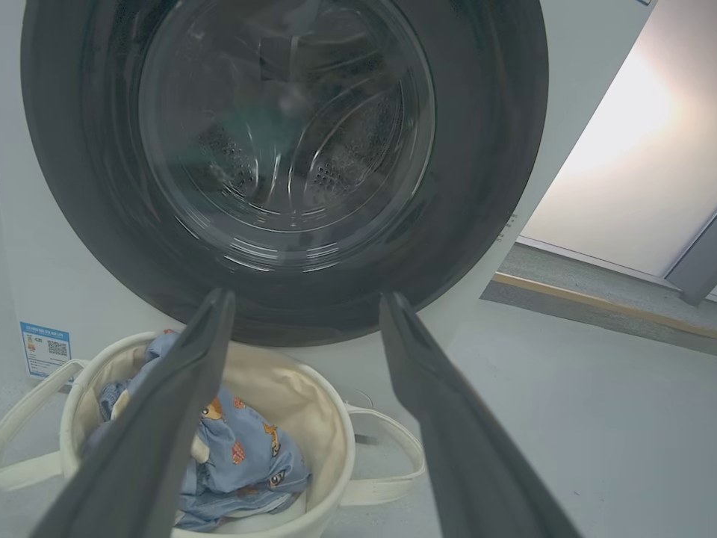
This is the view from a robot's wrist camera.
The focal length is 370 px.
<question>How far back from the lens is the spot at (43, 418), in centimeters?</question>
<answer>47.9</answer>
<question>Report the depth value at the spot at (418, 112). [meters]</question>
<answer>0.374</answer>
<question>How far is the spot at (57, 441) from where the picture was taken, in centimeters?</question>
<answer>46.4</answer>
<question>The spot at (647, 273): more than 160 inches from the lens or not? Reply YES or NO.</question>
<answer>NO</answer>
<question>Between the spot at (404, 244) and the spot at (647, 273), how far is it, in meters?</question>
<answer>1.722</answer>
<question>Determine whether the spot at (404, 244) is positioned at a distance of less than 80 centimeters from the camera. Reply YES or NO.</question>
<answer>YES</answer>
